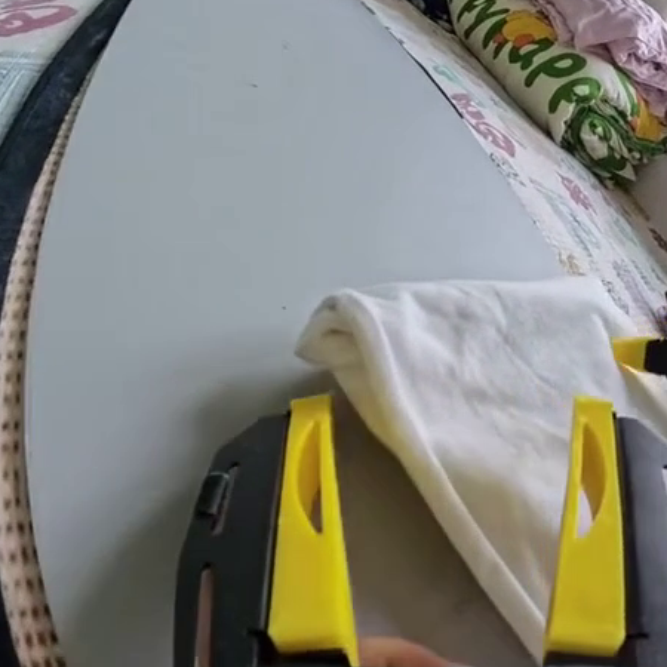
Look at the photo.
Which one is more in the foreground, the spot at pixel [601, 126] or the spot at pixel [470, 135]? Answer in JSON. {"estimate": "spot at pixel [470, 135]"}
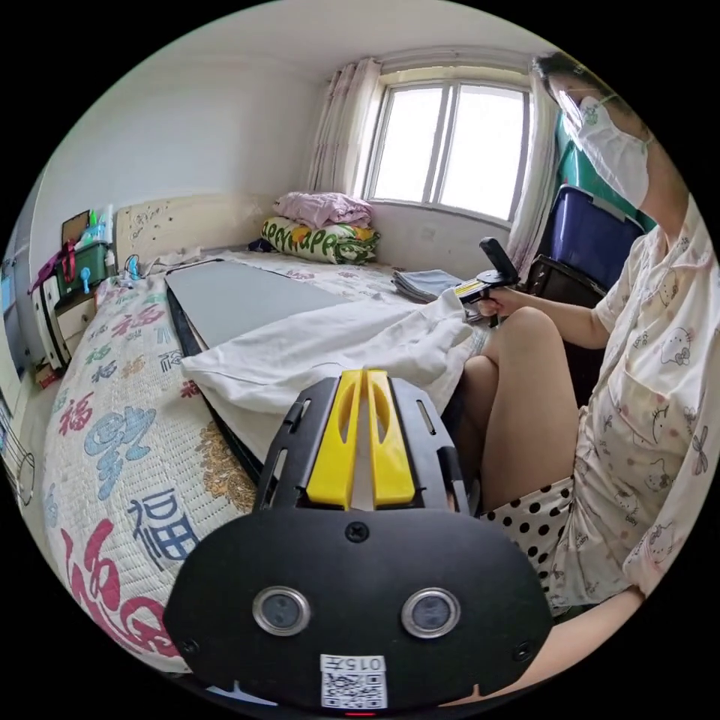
Which one is more in the foreground, the spot at pixel [263, 298] or the spot at pixel [388, 256]? Answer in JSON. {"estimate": "spot at pixel [263, 298]"}
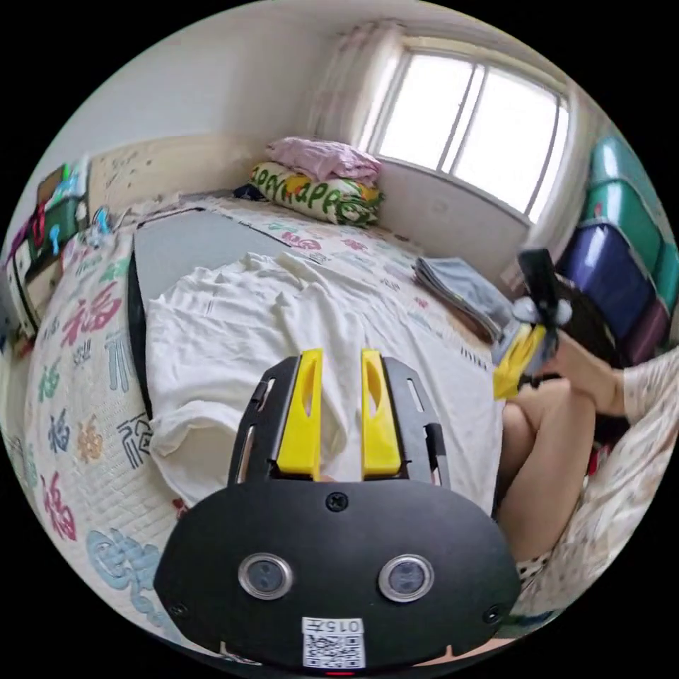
Which one is more in the foreground, the spot at pixel [478, 356] or the spot at pixel [420, 183]? Answer in JSON. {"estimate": "spot at pixel [478, 356]"}
